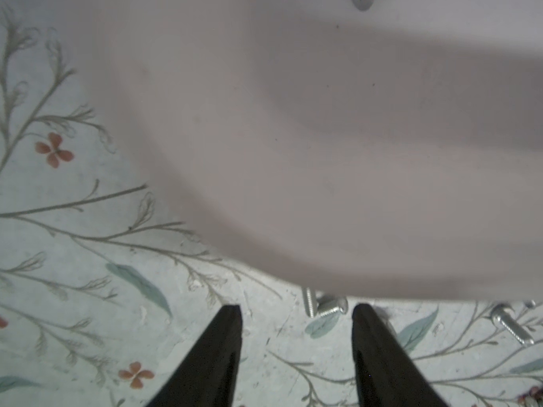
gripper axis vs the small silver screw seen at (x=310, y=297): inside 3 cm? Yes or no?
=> yes
